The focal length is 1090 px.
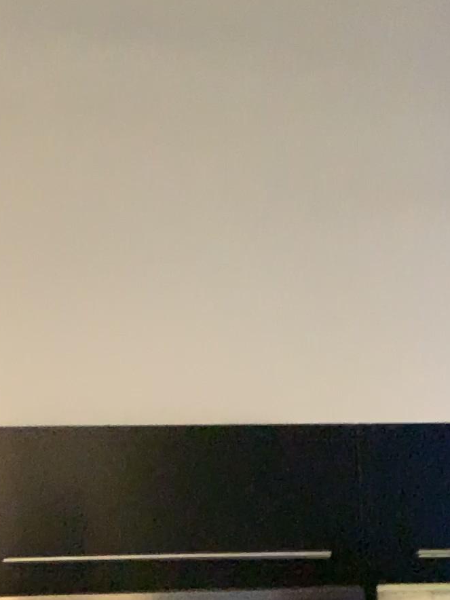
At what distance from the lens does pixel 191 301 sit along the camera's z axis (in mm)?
2176

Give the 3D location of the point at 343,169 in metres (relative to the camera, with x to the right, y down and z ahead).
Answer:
(0.25, -0.27, 2.27)

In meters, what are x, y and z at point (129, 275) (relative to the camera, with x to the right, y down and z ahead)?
(-0.19, -0.05, 2.17)

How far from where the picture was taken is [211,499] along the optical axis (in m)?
1.52

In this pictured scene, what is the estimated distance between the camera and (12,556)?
147 cm

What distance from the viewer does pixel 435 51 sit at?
2.34 metres

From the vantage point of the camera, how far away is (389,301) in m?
2.23

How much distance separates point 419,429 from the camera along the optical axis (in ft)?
5.44

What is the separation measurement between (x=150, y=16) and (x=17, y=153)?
41 cm

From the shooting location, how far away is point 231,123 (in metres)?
2.26

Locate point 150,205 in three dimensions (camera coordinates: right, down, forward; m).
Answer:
(-0.15, -0.19, 2.20)

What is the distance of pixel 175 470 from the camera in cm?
152

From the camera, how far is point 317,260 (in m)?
2.23
